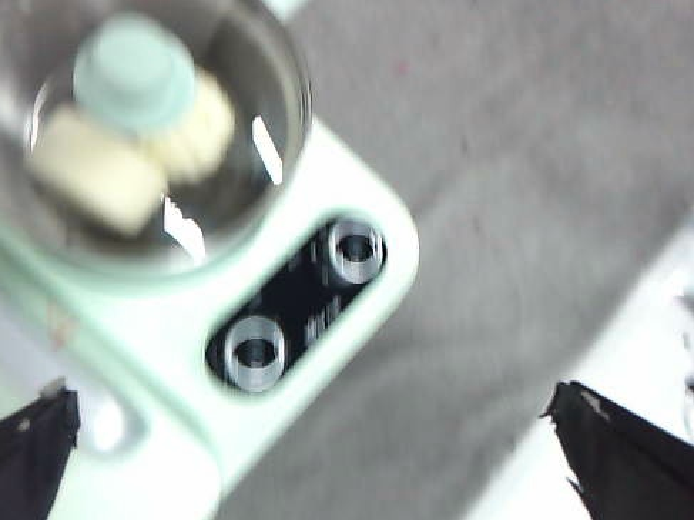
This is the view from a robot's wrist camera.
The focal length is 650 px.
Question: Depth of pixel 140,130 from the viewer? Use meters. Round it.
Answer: 0.26 meters

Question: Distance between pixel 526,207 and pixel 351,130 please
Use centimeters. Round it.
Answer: 14 centimeters

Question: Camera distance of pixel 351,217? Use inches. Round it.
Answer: 15 inches

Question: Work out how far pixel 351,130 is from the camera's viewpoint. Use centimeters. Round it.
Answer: 46 centimeters

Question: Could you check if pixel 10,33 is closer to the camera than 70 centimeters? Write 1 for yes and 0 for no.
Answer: 1

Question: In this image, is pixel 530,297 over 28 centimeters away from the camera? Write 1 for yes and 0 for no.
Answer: 1

